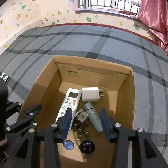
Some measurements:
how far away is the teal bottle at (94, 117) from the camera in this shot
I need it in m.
0.188 metres.
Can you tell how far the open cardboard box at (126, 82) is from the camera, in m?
0.180 metres.
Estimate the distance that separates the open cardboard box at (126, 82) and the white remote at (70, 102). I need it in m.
0.163 metres.
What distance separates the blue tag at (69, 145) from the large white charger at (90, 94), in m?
0.155 metres.
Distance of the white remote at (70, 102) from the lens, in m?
0.224 metres.
